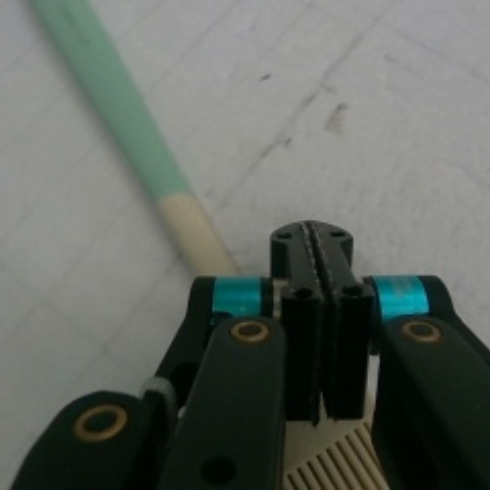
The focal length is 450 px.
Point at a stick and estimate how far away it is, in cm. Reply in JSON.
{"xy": [125, 115], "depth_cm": 12.8}
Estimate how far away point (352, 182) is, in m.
0.12
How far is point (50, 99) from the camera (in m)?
0.13
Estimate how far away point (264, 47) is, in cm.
13.8
